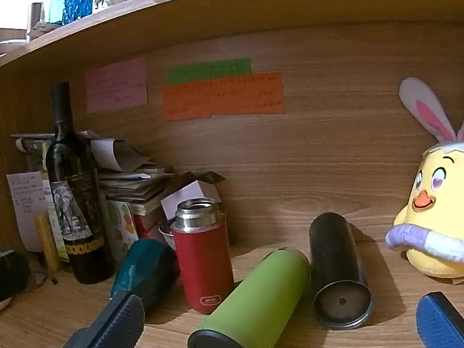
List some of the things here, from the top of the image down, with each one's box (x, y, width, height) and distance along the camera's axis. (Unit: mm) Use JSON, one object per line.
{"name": "pink paper note", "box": [85, 57, 63, 57], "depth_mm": 523}
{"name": "green paper note", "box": [167, 58, 85, 26], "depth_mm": 494}
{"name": "orange paper note", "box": [162, 72, 123, 49], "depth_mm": 487}
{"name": "dark wine bottle", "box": [46, 82, 67, 202], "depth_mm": 383}
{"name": "red thermos bottle", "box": [172, 198, 62, 116], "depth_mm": 334}
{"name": "black tumbler", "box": [309, 212, 65, 118], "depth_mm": 325}

